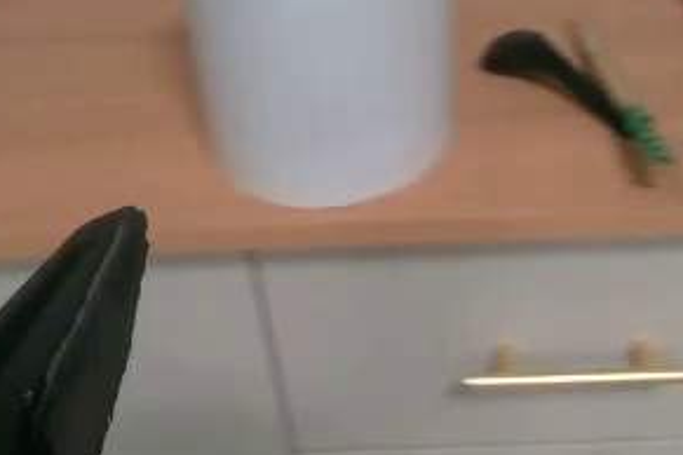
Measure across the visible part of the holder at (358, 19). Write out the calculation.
True span ≈ 12.8 cm
Edge pixels: (191, 19), (451, 19)
Apparent span = 451 - 191 = 260 px
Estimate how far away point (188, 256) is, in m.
0.43
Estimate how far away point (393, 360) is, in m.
0.50
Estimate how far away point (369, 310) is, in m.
0.47
